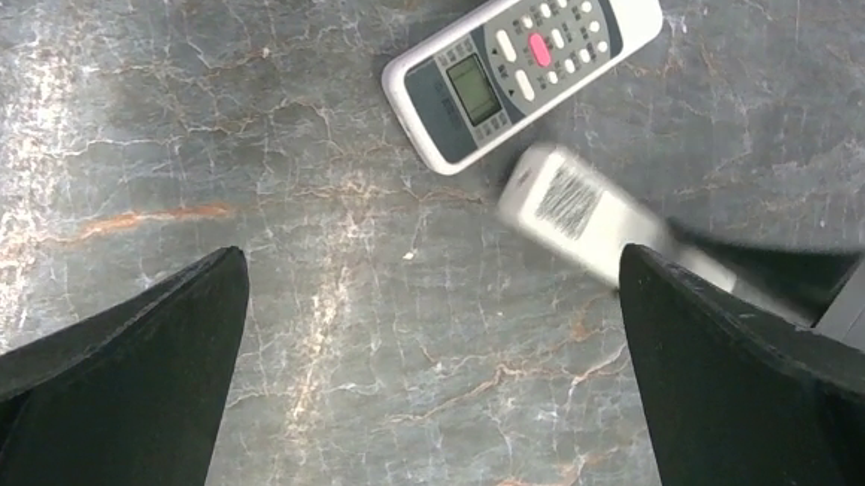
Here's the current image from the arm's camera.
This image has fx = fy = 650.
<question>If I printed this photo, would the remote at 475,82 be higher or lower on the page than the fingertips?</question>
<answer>In the photo, the remote at 475,82 appears higher than the fingertips.</answer>
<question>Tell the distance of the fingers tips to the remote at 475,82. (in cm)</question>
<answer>Right now, the remote at 475,82 is 13.4 centimeters from the gripper tips.</answer>
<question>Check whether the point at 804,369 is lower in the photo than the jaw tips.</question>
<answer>Yes.</answer>
